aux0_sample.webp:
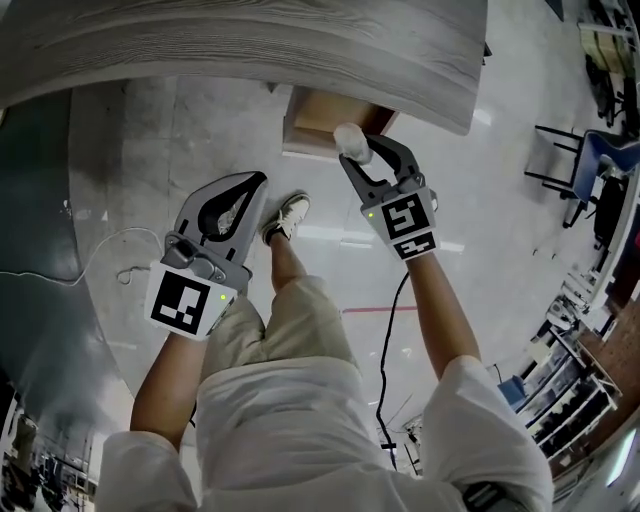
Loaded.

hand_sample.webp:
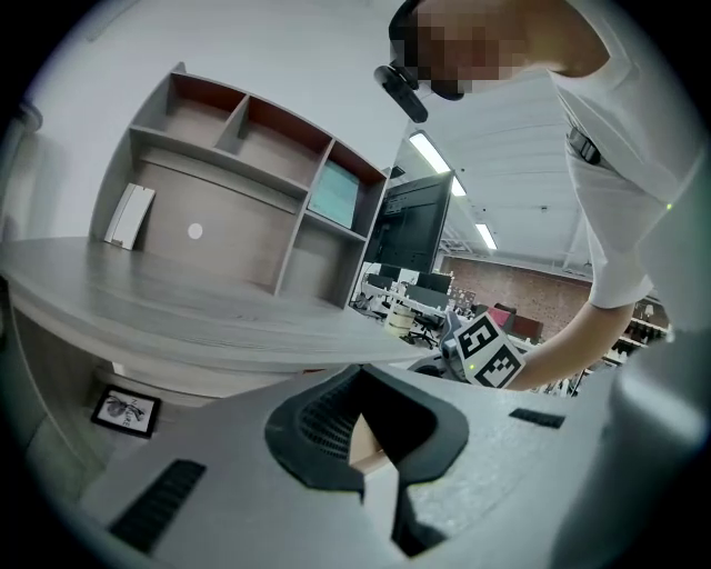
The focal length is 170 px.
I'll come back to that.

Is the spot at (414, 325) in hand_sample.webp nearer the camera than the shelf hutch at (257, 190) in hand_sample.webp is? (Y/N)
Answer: N
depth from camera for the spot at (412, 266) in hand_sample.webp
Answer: 99.3 cm
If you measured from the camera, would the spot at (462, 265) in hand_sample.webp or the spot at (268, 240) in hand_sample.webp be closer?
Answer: the spot at (268, 240) in hand_sample.webp
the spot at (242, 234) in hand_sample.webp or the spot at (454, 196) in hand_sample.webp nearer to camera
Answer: the spot at (242, 234) in hand_sample.webp
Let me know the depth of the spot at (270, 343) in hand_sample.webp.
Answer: 22.7 cm
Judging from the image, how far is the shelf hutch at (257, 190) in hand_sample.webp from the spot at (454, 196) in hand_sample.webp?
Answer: 318.2 cm
